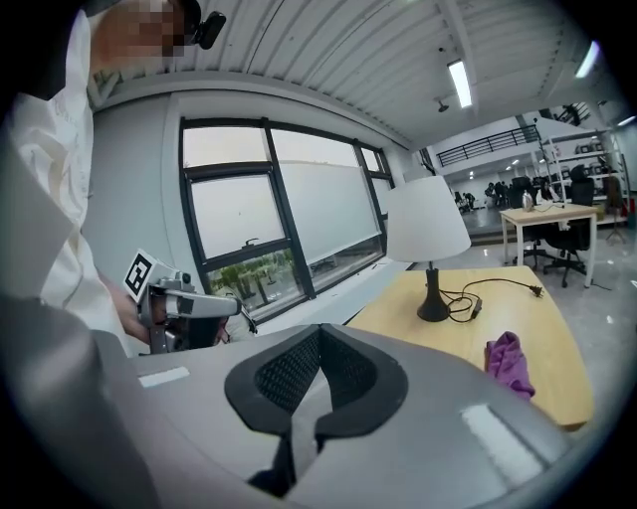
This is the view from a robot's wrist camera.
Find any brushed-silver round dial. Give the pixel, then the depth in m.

can't see any brushed-silver round dial

Point to a lamp.

<427, 220>

